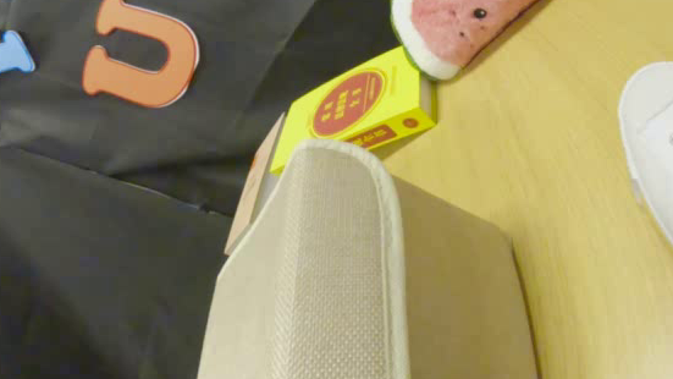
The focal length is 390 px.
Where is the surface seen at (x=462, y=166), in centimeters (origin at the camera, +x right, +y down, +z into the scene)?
(12.5, -3.0, 38.6)

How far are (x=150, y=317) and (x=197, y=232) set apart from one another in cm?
30.2

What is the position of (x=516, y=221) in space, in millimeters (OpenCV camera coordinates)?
(141, 24, 288)

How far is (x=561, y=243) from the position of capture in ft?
0.79

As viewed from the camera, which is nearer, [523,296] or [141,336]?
[523,296]

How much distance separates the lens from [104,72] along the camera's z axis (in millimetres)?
843

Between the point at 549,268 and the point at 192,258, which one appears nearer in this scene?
the point at 549,268

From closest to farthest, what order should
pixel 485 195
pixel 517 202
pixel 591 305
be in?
pixel 591 305
pixel 517 202
pixel 485 195

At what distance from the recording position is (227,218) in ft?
3.71

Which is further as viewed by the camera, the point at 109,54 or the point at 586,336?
the point at 109,54

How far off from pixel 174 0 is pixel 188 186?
623mm

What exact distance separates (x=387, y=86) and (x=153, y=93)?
65.2 centimetres

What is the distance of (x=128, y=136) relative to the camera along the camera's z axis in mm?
1000

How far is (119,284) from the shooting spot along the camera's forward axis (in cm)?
91.2

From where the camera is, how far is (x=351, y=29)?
2.329ft

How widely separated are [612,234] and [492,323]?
0.343 feet

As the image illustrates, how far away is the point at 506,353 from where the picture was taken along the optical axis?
0.605 feet

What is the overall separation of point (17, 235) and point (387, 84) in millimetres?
1062

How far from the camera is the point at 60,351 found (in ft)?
2.48

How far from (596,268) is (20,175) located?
135.9 cm

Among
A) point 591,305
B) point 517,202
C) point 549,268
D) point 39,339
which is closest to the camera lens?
point 591,305

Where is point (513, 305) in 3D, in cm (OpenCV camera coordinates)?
(11.1, 7.8, 21.8)

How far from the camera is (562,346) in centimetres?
19.4
